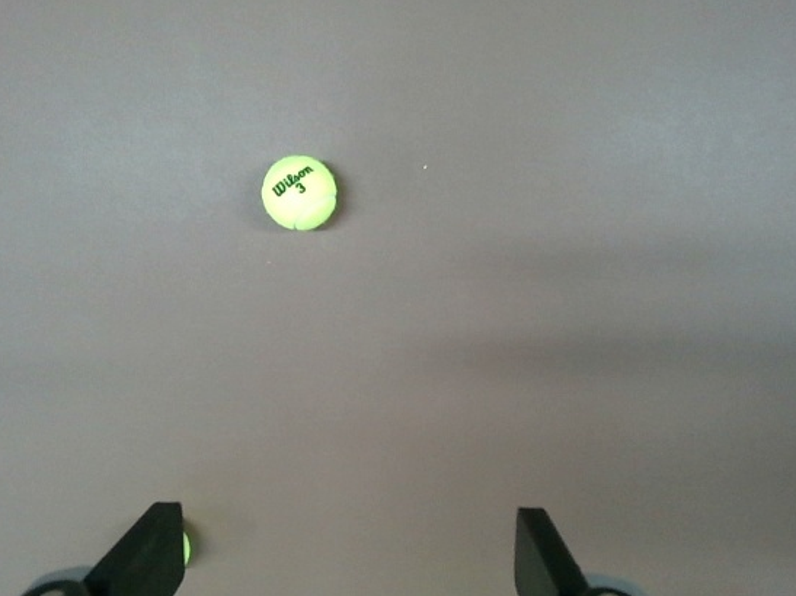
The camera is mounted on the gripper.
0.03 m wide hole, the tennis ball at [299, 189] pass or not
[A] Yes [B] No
B
